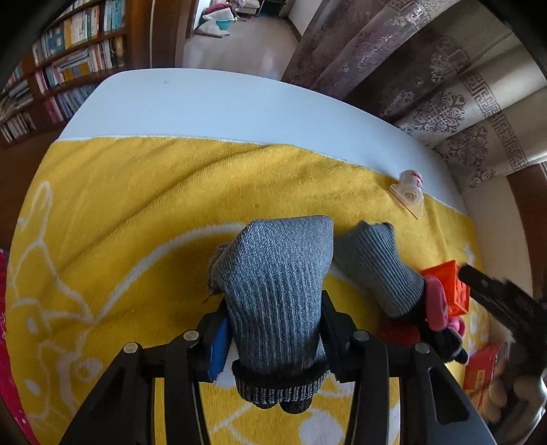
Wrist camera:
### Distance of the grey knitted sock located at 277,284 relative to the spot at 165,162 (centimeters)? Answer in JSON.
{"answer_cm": 15.0}

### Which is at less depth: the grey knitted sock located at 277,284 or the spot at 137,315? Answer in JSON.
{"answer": "grey knitted sock located at 277,284"}

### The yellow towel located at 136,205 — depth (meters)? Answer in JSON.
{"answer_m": 0.136}

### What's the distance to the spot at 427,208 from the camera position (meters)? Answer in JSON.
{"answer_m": 0.267}

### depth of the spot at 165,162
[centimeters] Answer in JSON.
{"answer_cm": 15.7}

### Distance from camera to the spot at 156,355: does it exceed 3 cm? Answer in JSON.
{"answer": true}

